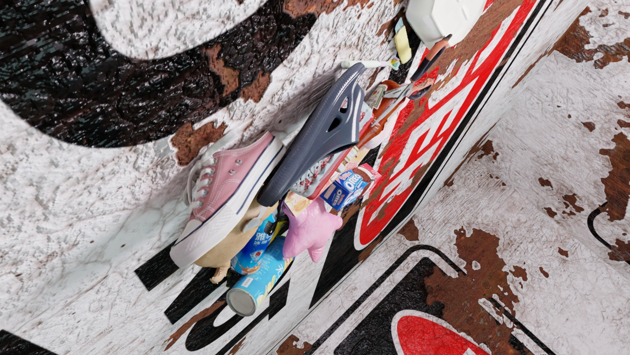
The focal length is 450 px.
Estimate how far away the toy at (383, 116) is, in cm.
98.0
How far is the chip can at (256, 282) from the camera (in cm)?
99.3
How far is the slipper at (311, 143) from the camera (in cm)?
69.0
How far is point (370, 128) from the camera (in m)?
0.855
